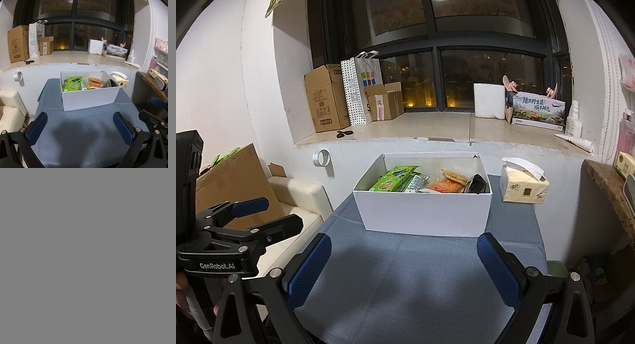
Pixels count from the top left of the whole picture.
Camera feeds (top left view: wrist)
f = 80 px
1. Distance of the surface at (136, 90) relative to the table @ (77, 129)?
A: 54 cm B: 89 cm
B
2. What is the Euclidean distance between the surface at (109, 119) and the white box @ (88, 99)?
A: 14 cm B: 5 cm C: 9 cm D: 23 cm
A
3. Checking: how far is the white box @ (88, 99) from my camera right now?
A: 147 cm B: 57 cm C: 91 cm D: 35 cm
D
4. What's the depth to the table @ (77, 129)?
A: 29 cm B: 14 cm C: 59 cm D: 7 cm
A
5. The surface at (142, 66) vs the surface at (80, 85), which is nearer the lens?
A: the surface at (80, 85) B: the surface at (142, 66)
A
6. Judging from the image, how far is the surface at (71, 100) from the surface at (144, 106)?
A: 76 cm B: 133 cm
B
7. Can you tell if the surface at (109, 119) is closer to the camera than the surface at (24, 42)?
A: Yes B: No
A
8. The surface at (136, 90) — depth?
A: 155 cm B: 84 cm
B
